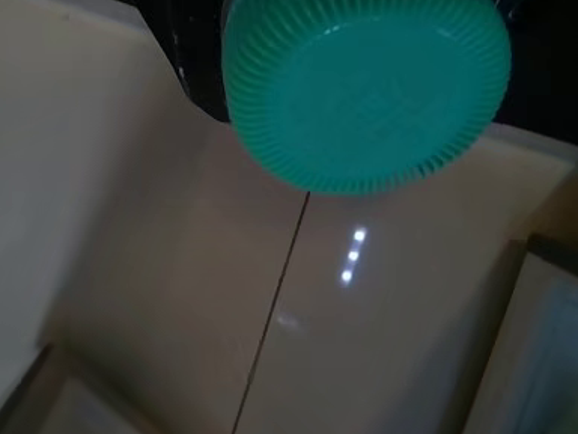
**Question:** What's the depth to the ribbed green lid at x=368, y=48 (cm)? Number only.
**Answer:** 6

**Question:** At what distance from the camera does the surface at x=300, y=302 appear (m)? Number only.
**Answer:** 0.73

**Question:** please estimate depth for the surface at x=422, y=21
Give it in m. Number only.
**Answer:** 0.06

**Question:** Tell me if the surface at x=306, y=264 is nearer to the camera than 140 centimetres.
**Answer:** Yep

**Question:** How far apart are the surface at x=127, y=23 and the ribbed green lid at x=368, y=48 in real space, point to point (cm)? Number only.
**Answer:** 63

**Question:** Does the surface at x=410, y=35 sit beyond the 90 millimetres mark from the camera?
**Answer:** Nope

